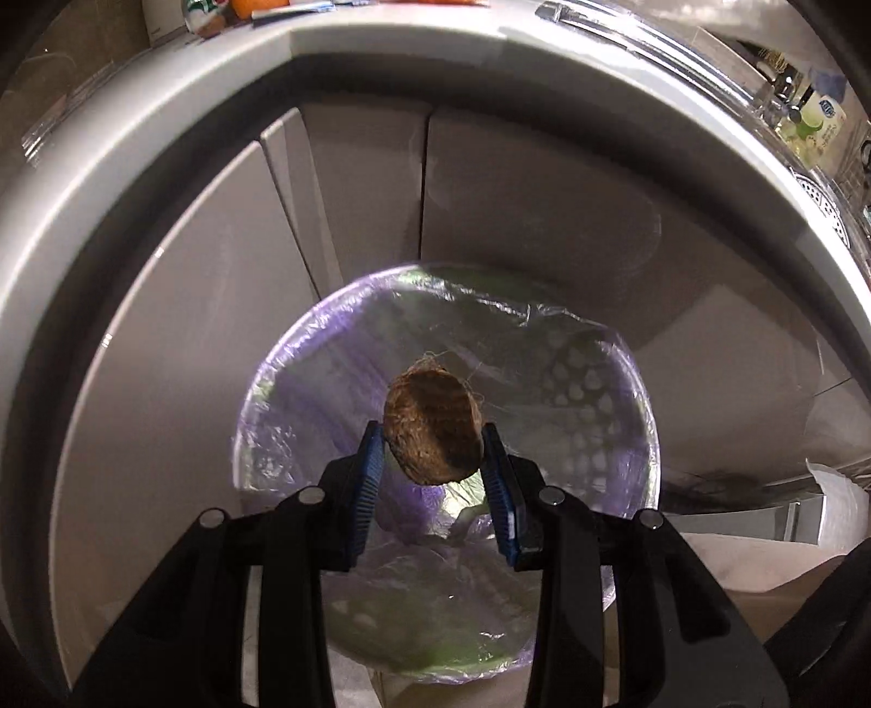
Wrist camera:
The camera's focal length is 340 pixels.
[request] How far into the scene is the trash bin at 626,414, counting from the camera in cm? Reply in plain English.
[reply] It's 19.8 cm away.
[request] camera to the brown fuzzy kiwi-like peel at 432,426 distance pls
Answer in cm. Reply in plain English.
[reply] Looks like 10.3 cm.
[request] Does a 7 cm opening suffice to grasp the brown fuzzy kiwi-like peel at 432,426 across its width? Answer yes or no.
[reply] Yes.
